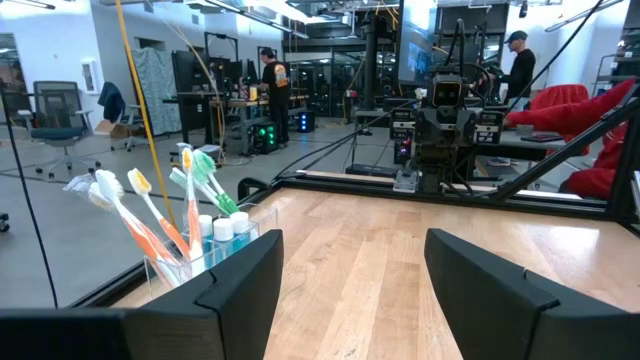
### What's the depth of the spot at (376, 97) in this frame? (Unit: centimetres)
144.7

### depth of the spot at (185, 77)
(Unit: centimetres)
426.9

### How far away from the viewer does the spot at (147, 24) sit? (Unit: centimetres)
489.8

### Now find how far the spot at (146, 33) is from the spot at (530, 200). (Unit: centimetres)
577.3

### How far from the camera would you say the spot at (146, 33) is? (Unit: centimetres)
492.7

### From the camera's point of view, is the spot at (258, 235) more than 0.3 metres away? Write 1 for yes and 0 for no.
1

